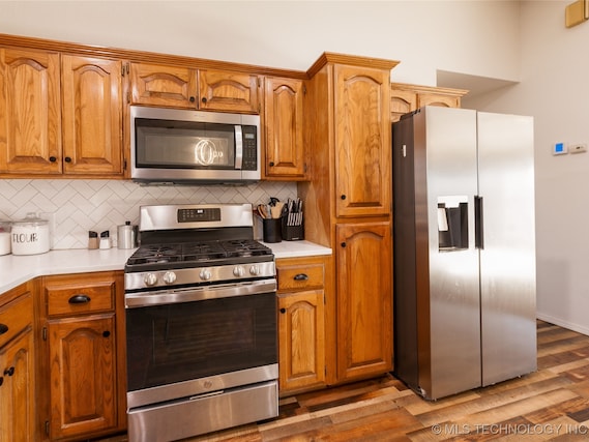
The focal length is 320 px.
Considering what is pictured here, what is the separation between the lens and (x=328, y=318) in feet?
6.90

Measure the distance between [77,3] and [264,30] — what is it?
131cm

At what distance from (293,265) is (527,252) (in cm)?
160

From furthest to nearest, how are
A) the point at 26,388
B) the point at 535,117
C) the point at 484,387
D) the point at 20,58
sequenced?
the point at 535,117 → the point at 484,387 → the point at 20,58 → the point at 26,388

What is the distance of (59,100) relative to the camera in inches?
74.4

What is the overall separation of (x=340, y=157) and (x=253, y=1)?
1.55 m

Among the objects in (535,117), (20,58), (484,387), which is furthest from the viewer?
(535,117)

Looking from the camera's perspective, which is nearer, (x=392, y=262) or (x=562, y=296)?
(x=392, y=262)

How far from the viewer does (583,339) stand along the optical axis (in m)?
2.88

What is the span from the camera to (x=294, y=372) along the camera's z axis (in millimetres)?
2016

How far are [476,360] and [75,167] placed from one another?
2.79 m

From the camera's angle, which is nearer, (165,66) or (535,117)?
(165,66)

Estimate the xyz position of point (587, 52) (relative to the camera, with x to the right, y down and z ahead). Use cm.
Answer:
(257, -148, 289)

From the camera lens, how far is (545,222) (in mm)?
3283

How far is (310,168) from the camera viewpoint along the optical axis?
7.86 feet

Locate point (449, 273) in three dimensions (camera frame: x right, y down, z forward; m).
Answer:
(0.97, 0.33, 2.04)

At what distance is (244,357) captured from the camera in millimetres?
1823

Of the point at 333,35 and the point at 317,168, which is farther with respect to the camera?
the point at 333,35

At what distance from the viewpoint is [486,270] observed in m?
2.12

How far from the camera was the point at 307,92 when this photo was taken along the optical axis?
2.39m

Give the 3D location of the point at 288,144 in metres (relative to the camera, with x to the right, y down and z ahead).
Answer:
(-0.05, -0.56, 2.36)

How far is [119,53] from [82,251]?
1278 millimetres

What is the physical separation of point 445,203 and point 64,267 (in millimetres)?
2167
